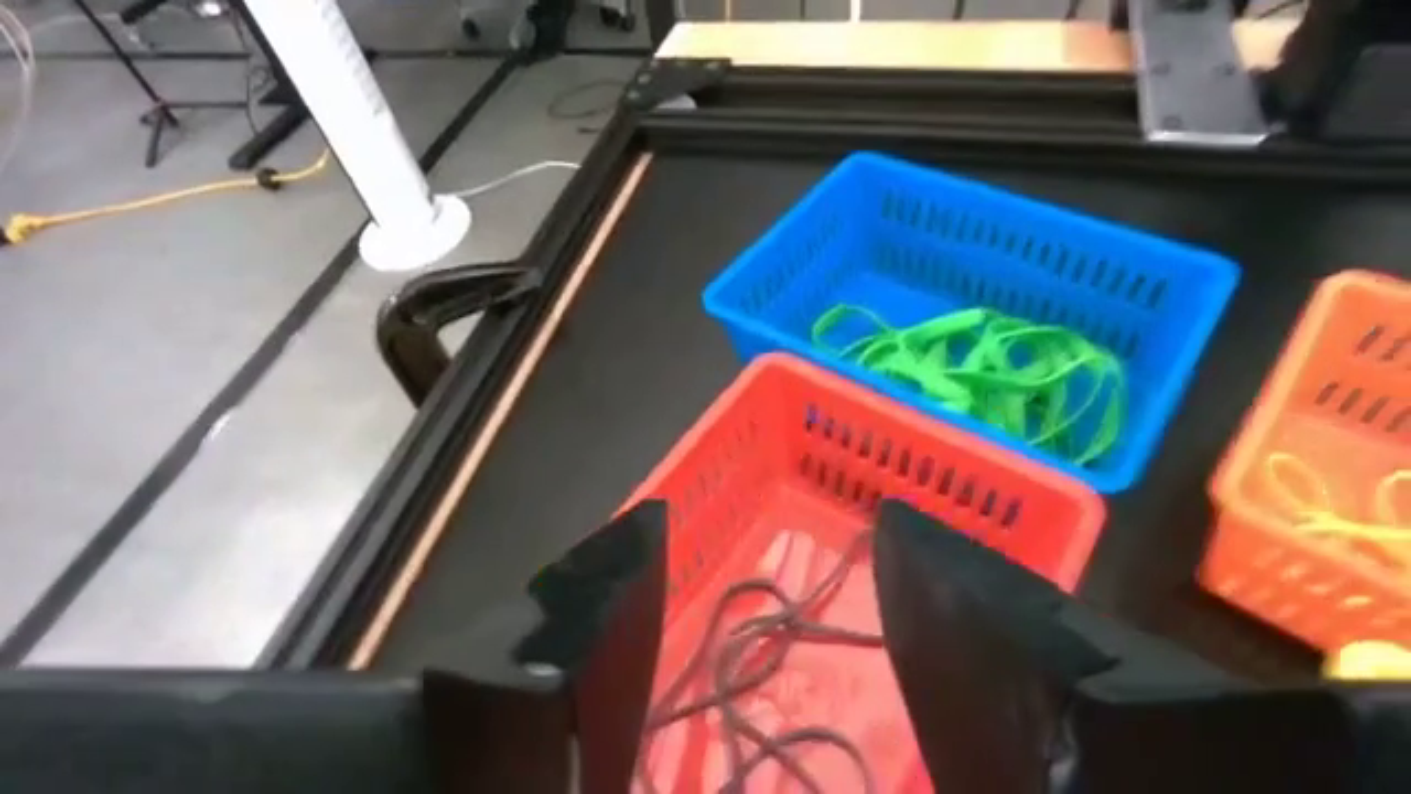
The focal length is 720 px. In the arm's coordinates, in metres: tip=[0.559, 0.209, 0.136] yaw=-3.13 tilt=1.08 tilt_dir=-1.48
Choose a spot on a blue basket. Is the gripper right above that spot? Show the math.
Blue basket: pixel (905, 241)
Going straight down, the gripper lands at: (818, 768)
Error right in the image ≈ 0.059 m
Error up in the image ≈ 0.207 m
Image right, in the arm's axes = (cos(yaw), sin(yaw)) = (cos(-3.13), sin(-3.13)) = (-1.000, -0.012)
Image up, in the arm's axes = (-sin(yaw), cos(yaw)) = (0.012, -1.000)
Move = error right * image right + error up * image up = 0.059 * (-1.000, -0.012) + 0.207 * (0.012, -1.000) = (-0.057, -0.208) m
New position = tip + move = (0.559, 0.209) + (-0.057, -0.208) = (0.502, 0.001) m
Length of the move = sqrt((-0.057)^2 + (-0.208)^2) = 0.216 m
Lined up (within 0.02 m)? 0.216 >= 0.02, so no
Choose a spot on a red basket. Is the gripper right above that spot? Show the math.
Red basket: pixel (805, 448)
Going straight down, the gripper lands at: (818, 768)
Error right in the image ≈ 0.006 m
Error up in the image ≈ 0.100 m
Image right, in the arm's axes = (cos(yaw), sin(yaw)) = (cos(-3.13), sin(-3.13)) = (-1.000, -0.012)
Image up, in the arm's axes = (-sin(yaw), cos(yaw)) = (0.012, -1.000)
Move = error right * image right + error up * image up = 0.006 * (-1.000, -0.012) + 0.100 * (0.012, -1.000) = (-0.005, -0.100) m
New position = tip + move = (0.559, 0.209) + (-0.005, -0.100) = (0.554, 0.109) m
Length of the move = sqrt((-0.005)^2 + (-0.100)^2) = 0.100 m
Lined up (within 0.02 m)? 0.100 >= 0.02, so no
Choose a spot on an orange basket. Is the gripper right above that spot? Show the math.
Orange basket: pixel (1306, 563)
Going straight down, the gripper lands at: (818, 768)
Error right in the image ≈ 0.131 m
Error up in the image ≈ 0.033 m
Image right, in the arm's axes = (cos(yaw), sin(yaw)) = (cos(-3.13), sin(-3.13)) = (-1.000, -0.012)
Image up, in the arm's axes = (-sin(yaw), cos(yaw)) = (0.012, -1.000)
Move = error right * image right + error up * image up = 0.131 * (-1.000, -0.012) + 0.033 * (0.012, -1.000) = (-0.131, -0.035) m
New position = tip + move = (0.559, 0.209) + (-0.131, -0.035) = (0.428, 0.174) m
Length of the move = sqrt((-0.131)^2 + (-0.035)^2) = 0.136 m
Lined up (within 0.02 m)? 0.136 >= 0.02, so no
